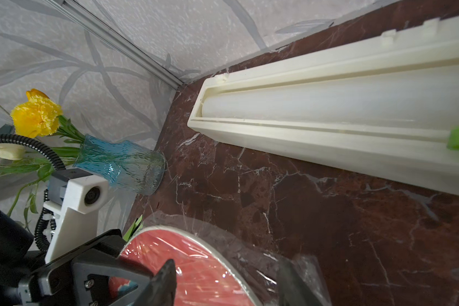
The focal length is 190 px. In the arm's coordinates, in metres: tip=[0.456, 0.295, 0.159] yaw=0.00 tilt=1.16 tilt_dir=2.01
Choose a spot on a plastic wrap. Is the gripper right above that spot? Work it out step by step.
Plastic wrap: pixel (226, 271)
Where the gripper would land: (328, 271)
Error right in the picture ≈ -0.024 m
Error up in the picture ≈ -0.001 m
Picture right, in the arm's axes = (cos(yaw), sin(yaw)) = (cos(0.00), sin(0.00)) = (1.000, 0.000)
Picture up, in the arm's axes = (-sin(yaw), cos(yaw)) = (0.000, 1.000)
Move = error right * picture right + error up * picture up = -0.024 * (1.000, 0.000) + (-0.001) * (0.000, 1.000) = (-0.024, -0.001) m
Target = tip + move = (0.456, 0.295) + (-0.024, -0.001) = (0.432, 0.294) m
Length of the move = sqrt((-0.024)^2 + (-0.001)^2) = 0.024 m
Lined up (within 0.02 m)? 0.024 >= 0.02, so no
